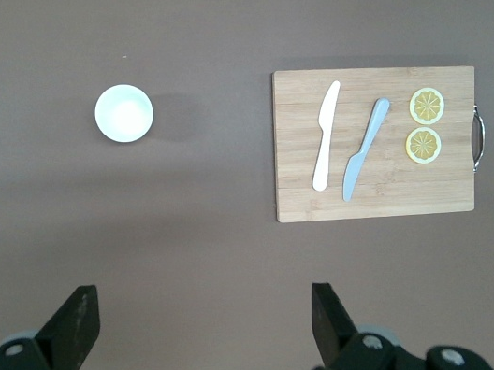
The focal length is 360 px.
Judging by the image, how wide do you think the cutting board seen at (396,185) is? Something like 327 millimeters.
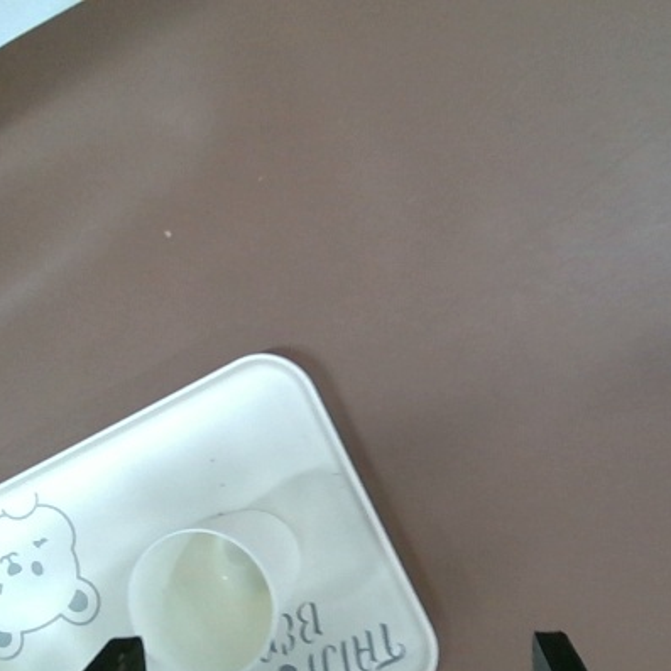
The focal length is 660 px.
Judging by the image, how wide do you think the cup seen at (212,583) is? Something like 88 millimeters.
